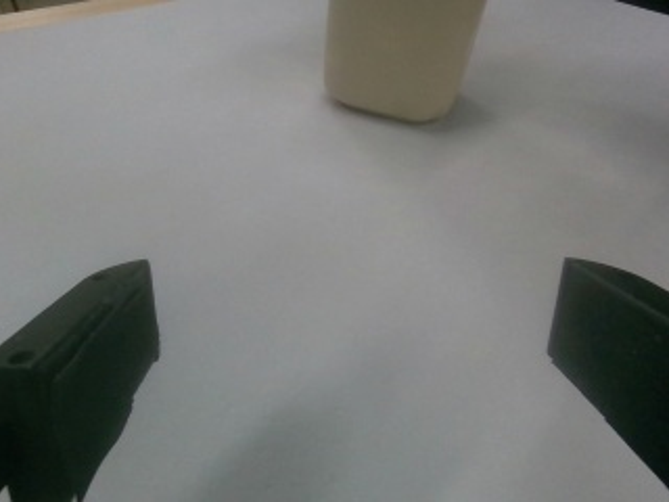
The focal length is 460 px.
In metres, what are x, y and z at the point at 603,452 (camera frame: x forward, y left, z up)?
(0.150, -0.086, -0.065)

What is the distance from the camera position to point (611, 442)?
153mm

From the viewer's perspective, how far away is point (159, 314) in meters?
0.168

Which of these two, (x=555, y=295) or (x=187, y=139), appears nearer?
(x=555, y=295)

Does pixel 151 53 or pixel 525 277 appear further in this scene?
pixel 151 53

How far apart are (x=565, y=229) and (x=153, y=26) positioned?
1.070ft

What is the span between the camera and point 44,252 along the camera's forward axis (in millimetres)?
182

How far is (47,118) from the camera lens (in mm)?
248

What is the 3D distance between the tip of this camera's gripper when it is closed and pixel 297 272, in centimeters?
7.7

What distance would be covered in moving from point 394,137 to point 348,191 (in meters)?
0.062

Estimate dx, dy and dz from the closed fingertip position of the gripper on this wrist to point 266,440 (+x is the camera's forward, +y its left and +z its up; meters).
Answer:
(0.027, 0.025, -0.052)

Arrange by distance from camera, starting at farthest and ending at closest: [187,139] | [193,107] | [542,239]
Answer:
[193,107], [187,139], [542,239]

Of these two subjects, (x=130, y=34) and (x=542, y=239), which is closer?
(x=542, y=239)

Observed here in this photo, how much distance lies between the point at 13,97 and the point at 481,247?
0.910ft

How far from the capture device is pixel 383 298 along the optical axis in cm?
18.5

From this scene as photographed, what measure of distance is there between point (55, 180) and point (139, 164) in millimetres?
40

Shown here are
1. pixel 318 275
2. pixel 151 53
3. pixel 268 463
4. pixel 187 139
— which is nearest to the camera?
pixel 268 463

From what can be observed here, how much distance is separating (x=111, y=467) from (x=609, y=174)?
0.281 m

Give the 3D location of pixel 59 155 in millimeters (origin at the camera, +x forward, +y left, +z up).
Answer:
(226, 142, 49)

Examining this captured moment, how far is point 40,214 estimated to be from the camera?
19.6 centimetres

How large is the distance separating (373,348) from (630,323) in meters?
0.101

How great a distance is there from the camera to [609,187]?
256 millimetres

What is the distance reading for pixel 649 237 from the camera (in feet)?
0.753

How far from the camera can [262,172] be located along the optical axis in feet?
0.766

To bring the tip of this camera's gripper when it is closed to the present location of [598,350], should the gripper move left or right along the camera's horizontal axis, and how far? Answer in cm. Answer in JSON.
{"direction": "right", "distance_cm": 4.4}

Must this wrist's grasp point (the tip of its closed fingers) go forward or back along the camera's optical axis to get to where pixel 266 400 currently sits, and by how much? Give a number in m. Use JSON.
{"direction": "forward", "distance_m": 0.035}

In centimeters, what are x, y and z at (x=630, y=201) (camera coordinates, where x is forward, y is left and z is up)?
(24.9, -15.7, 2.6)
